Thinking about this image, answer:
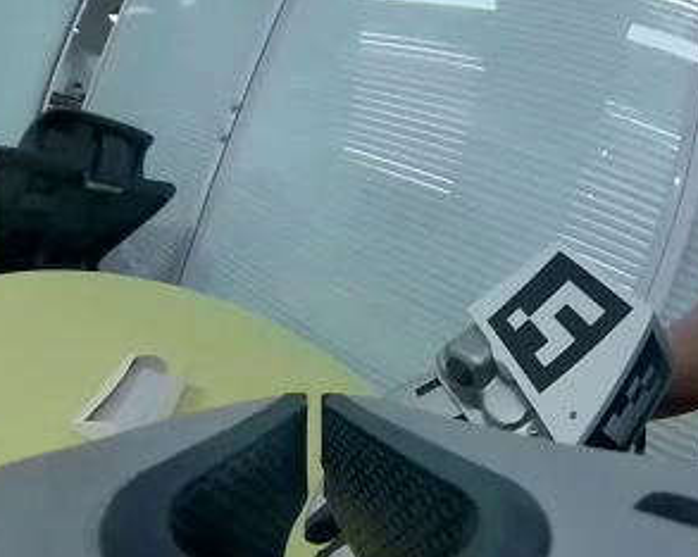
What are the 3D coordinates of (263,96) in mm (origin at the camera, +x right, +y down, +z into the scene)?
(-239, -517, 913)

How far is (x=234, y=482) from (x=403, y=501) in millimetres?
40

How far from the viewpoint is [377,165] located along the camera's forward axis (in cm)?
78.9

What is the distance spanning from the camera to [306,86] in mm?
856

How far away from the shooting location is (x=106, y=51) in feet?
4.381

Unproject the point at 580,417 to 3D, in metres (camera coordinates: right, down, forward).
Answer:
(0.087, 0.054, 0.125)

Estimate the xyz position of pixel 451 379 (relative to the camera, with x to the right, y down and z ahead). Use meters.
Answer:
(0.055, 0.055, 0.193)

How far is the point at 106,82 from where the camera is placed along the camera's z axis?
1.315 m

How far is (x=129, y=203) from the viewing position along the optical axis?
2.632 feet

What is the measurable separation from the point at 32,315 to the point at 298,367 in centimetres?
46.6

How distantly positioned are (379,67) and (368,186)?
0.299 meters

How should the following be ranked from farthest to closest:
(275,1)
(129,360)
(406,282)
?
(275,1)
(406,282)
(129,360)

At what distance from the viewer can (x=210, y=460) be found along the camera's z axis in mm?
75

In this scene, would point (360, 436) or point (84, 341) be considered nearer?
point (360, 436)

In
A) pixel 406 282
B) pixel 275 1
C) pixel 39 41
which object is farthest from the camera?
pixel 39 41

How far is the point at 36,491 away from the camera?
53mm

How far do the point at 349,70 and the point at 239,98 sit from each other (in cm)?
35.9

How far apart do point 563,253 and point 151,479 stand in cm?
18.8

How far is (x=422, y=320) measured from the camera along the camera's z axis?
763mm

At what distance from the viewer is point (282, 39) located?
0.884 metres

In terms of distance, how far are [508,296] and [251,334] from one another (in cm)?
60.6

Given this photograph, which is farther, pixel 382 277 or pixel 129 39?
pixel 129 39

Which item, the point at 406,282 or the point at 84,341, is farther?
the point at 406,282
